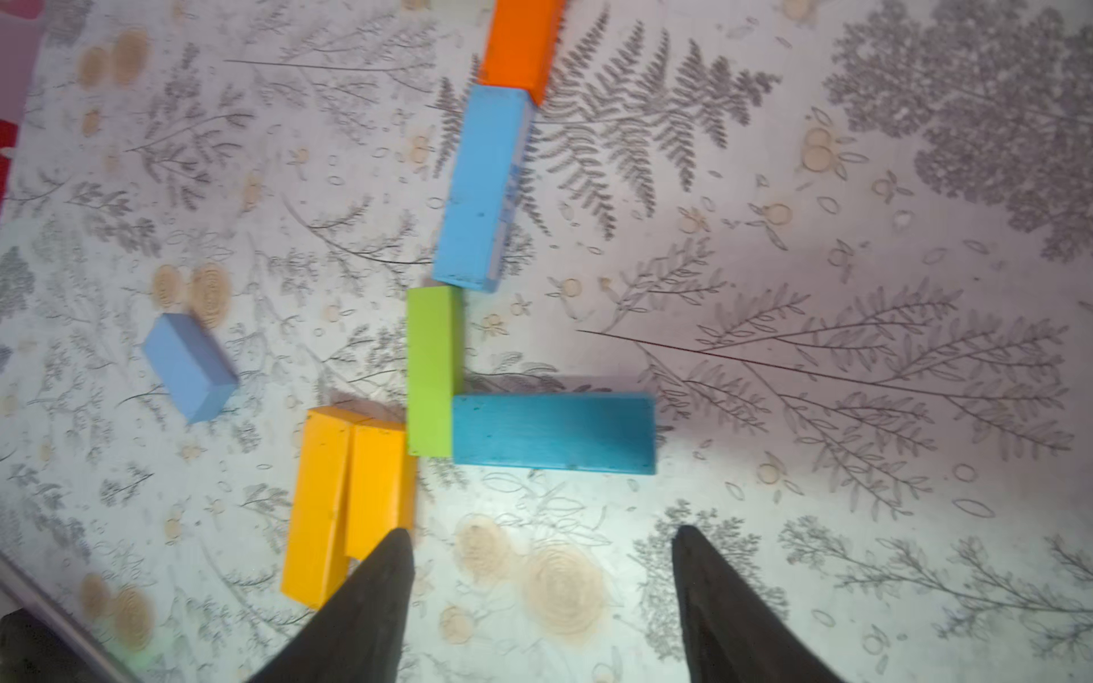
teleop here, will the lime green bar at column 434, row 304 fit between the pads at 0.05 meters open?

yes

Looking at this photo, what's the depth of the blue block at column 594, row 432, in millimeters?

158 millimeters

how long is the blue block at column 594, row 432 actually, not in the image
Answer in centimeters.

8.8 centimeters

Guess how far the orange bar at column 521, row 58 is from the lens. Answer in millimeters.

173 millimeters

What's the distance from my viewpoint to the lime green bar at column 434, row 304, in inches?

7.2 inches

